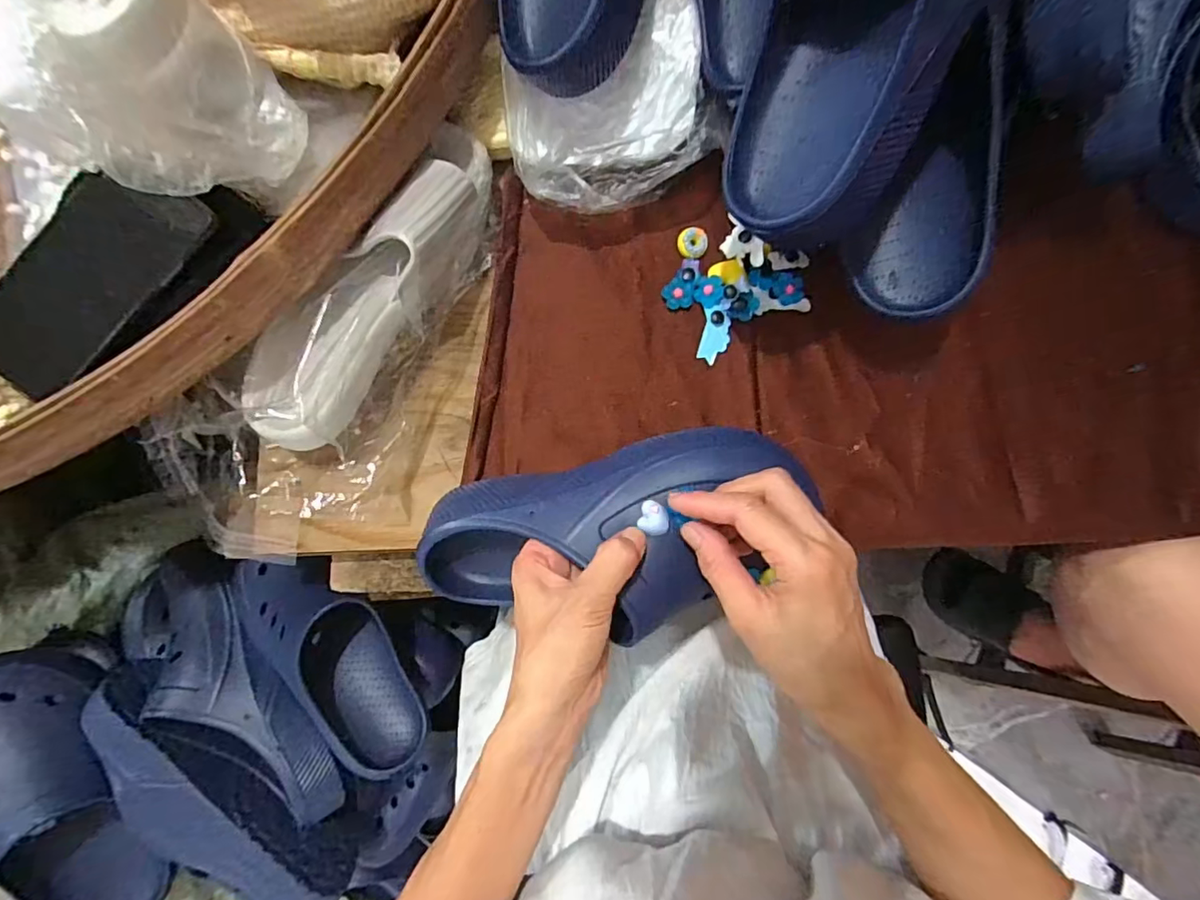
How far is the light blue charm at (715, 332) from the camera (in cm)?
42.6
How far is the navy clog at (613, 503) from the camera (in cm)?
34.5
